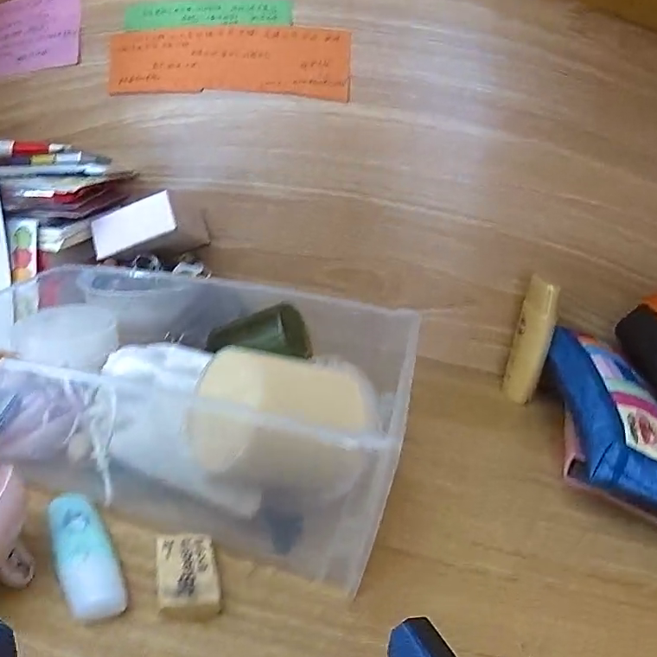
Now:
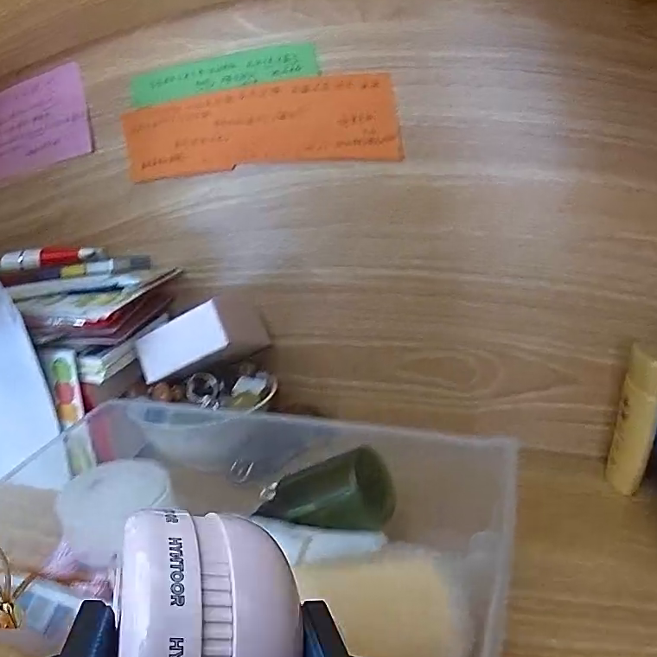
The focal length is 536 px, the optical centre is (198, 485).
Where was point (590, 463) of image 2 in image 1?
[487, 377]
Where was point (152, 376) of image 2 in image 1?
[102, 253]
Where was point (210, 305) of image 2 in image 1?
[164, 195]
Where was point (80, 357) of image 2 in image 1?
[42, 227]
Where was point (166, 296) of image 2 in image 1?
[121, 193]
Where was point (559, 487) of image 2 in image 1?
[458, 388]
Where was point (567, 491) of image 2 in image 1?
[465, 392]
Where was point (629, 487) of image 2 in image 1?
[523, 396]
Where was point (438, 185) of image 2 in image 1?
[376, 126]
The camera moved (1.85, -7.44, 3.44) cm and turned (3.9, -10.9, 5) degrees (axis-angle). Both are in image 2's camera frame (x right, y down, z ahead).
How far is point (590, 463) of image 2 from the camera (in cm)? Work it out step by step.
Same point in image 1: (487, 377)
Lens distortion: too large to triangulate
Depth: about 32.2 cm
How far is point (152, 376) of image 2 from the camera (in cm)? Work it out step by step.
Same point in image 1: (102, 253)
Lens distortion: too large to triangulate
Depth: about 37.7 cm
